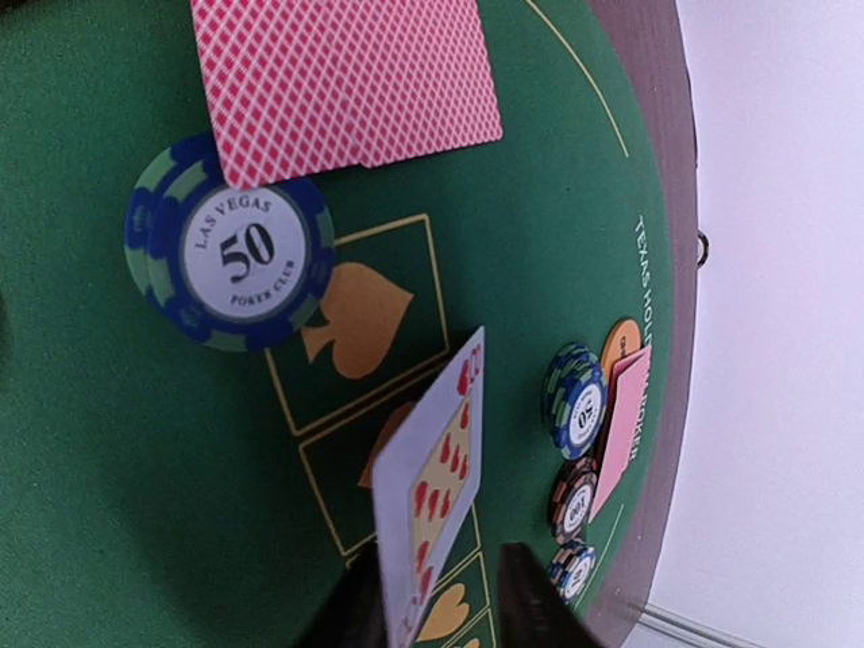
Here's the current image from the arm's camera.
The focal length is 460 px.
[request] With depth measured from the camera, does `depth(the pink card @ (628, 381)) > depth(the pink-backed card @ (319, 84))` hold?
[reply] yes
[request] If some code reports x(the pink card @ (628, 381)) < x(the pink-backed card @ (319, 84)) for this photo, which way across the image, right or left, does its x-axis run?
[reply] left
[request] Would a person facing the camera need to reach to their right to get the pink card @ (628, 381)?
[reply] no
